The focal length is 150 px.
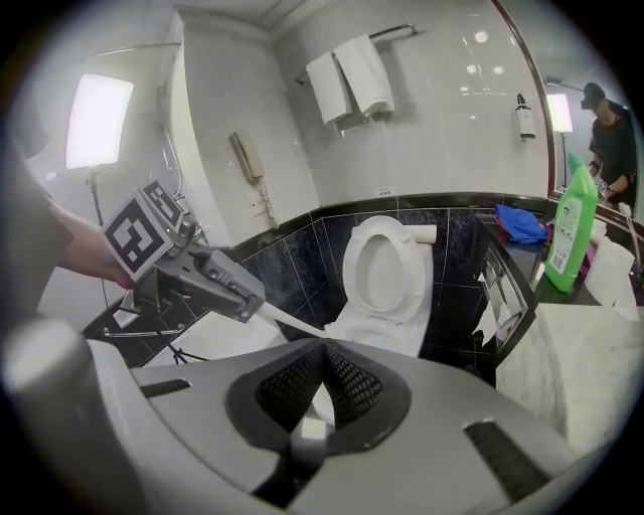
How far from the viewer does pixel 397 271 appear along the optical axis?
56.9 cm

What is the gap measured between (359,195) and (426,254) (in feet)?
1.420

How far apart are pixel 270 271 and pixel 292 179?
480 mm

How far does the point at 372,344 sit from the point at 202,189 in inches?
40.68

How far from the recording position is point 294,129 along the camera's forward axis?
0.685 metres

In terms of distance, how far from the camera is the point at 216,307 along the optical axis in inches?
6.56

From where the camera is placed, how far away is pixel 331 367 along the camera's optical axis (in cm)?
9.0

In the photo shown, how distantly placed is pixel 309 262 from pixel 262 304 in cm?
67.3

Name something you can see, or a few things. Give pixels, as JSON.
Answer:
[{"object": "white brush handle", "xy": [287, 320]}]

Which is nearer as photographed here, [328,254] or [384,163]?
[384,163]

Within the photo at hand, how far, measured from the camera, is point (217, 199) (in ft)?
1.522

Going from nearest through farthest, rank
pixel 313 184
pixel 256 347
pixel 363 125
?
pixel 363 125 → pixel 256 347 → pixel 313 184

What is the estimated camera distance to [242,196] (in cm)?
53.3

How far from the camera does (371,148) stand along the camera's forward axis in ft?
1.918

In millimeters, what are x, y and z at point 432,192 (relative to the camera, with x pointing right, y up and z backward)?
(470, 290, -542)

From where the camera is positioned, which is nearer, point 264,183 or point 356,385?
point 356,385

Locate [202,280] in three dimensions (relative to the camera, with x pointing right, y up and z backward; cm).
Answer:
(-14.4, -2.4, -15.3)

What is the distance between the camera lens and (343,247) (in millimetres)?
976
